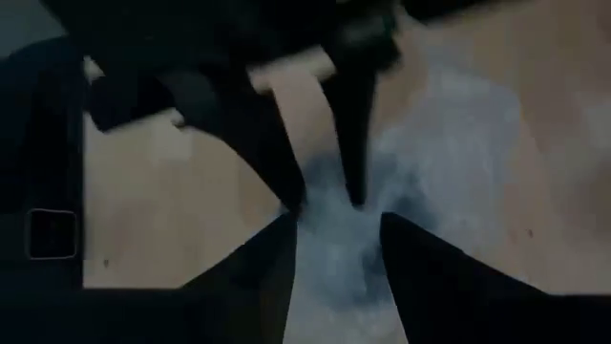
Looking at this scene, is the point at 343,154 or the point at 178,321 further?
the point at 343,154

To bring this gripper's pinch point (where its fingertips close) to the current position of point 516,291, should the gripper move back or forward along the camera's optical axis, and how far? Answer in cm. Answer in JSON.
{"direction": "back", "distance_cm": 5.3}

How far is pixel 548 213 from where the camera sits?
24.7 cm

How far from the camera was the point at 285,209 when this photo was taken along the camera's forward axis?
0.915ft

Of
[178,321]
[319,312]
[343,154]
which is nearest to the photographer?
[178,321]

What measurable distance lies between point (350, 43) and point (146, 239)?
26.4cm

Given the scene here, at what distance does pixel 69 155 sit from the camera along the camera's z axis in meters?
0.32

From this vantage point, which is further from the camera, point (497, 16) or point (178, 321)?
point (497, 16)

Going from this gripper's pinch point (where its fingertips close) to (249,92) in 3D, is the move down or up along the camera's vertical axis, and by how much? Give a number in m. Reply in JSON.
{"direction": "up", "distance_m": 0.060}

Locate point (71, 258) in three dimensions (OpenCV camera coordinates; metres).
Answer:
(-0.217, 0.078, 0.281)

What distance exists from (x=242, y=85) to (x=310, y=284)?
0.18 m

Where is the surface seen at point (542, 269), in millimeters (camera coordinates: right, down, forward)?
(183, 75, 238)

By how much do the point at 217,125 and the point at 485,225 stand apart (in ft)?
0.74

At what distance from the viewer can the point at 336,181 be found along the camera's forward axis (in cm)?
27.9

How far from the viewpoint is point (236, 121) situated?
14.4cm

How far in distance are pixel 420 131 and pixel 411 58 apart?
0.08 metres

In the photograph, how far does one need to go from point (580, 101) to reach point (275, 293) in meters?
0.33

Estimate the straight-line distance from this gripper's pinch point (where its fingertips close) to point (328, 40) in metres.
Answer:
0.07

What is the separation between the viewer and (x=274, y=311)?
69 mm

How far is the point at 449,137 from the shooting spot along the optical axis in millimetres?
275

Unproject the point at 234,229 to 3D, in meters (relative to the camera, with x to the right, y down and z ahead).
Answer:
(-0.066, 0.051, 0.281)

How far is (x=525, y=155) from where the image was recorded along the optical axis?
0.26 meters

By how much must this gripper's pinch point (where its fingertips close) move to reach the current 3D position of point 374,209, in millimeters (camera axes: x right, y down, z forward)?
(48, 13, 159)

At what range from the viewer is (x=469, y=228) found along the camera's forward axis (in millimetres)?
253

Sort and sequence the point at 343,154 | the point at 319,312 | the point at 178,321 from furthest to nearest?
the point at 319,312, the point at 343,154, the point at 178,321
